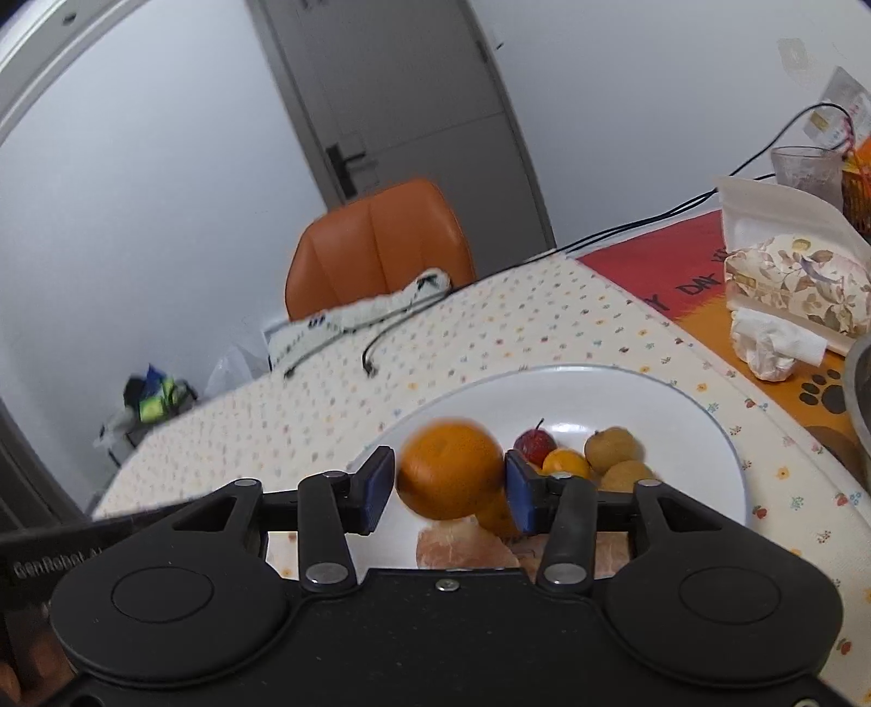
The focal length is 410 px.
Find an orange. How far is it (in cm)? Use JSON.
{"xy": [449, 475], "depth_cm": 12.3}
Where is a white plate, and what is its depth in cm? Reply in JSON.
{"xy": [687, 450], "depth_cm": 16.6}
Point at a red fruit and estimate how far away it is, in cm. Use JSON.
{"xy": [533, 442], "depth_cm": 21.3}
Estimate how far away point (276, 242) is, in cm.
158.6
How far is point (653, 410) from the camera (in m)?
0.194
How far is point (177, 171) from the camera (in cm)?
134.9
